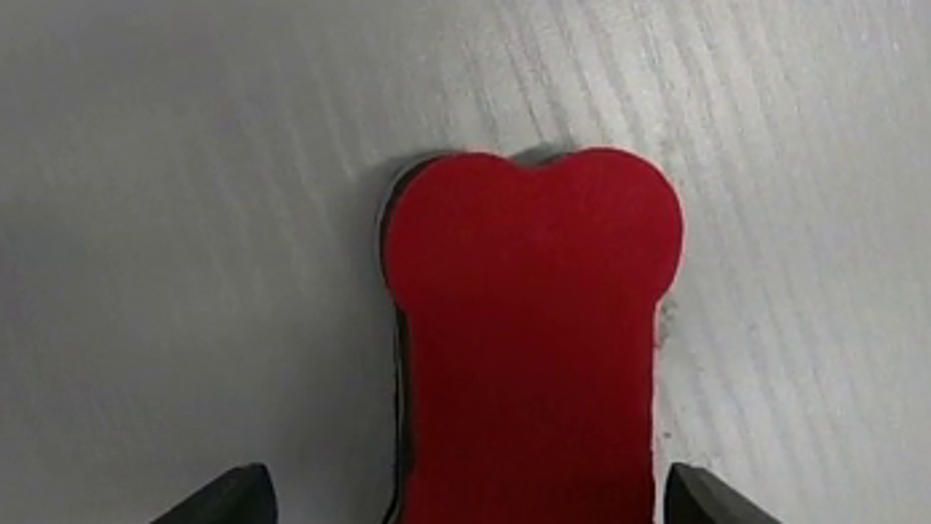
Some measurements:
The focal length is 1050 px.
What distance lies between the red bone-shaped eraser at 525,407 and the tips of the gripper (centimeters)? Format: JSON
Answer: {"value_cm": 1.7}
